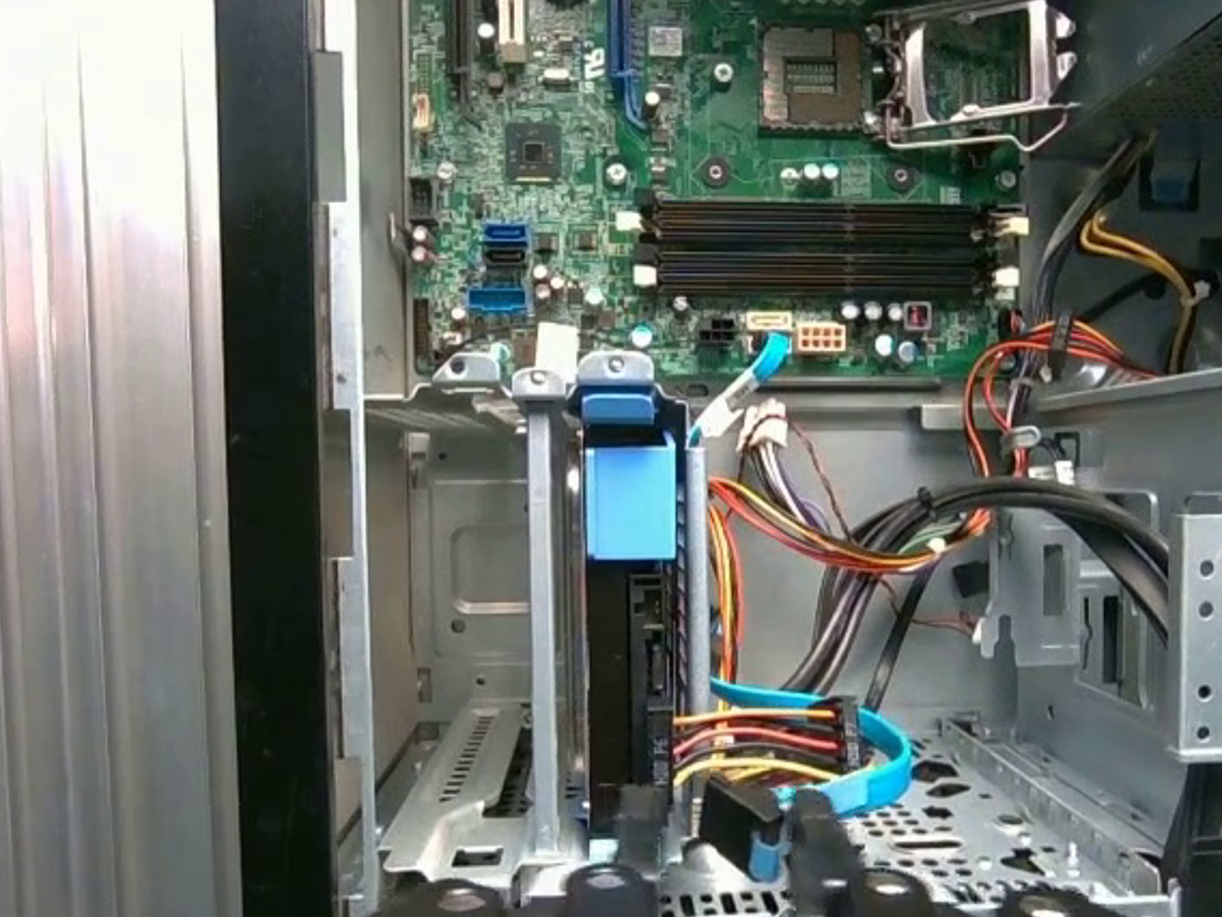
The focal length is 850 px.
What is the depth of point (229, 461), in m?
0.18
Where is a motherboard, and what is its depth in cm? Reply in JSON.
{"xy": [655, 171], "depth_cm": 33.6}
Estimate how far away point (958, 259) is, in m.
0.34
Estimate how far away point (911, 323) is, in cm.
34.0
